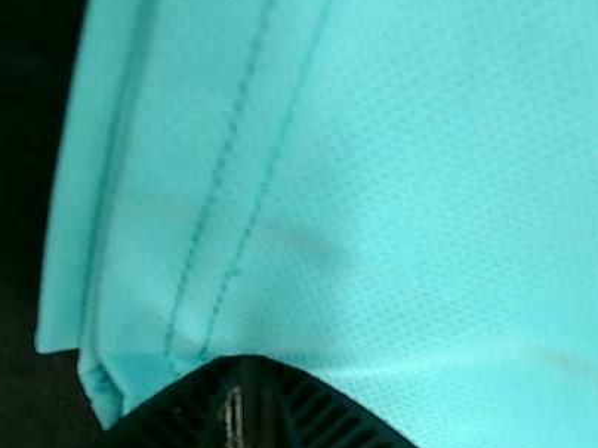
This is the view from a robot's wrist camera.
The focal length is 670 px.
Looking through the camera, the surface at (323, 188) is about 11.5 cm away.
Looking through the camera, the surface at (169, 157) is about 11.2 cm away.
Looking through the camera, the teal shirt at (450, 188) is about 11.9 cm away.
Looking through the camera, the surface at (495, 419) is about 14.5 cm away.
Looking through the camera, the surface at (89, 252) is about 12.1 cm away.
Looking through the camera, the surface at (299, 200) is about 11.6 cm away.
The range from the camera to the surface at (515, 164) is 12.0 cm.
